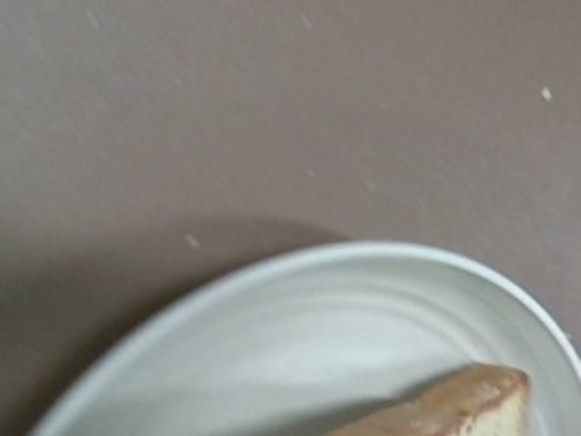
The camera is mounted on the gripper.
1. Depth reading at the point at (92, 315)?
20.6 centimeters
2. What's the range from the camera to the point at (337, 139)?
23.1 centimeters
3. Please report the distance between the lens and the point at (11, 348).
19.8 centimeters
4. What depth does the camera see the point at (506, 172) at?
26.0 centimeters
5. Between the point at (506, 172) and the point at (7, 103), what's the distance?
14.5 centimeters
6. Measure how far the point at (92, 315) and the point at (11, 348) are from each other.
1.9 centimeters
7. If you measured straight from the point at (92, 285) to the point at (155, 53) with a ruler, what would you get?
5.6 centimeters
